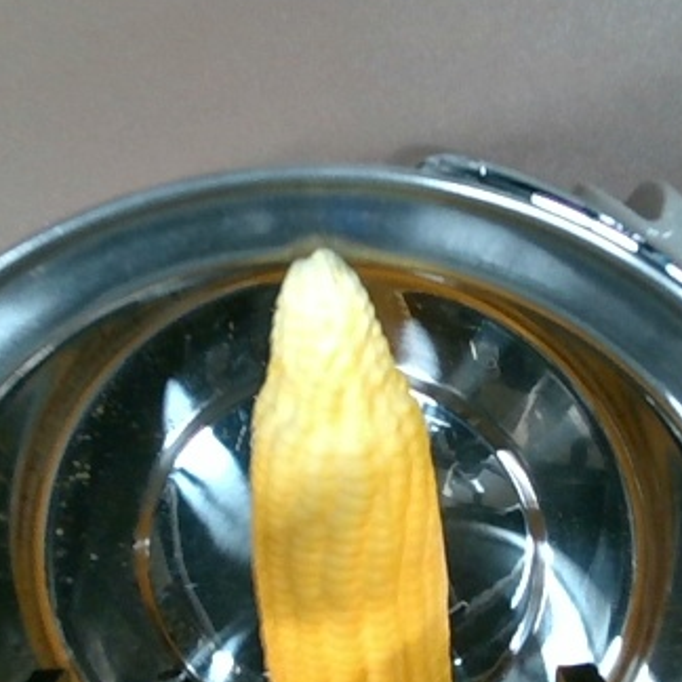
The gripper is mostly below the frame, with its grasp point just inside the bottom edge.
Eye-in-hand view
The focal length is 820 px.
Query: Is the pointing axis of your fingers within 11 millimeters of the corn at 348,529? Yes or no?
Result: No.
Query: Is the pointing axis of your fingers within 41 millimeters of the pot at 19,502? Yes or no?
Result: No.
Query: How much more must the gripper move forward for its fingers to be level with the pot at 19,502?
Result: Around 66 millimeters.
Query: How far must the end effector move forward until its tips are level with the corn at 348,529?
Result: Around 17 millimeters.
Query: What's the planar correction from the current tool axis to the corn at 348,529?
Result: 5 millimeters right and 26 millimeters up.
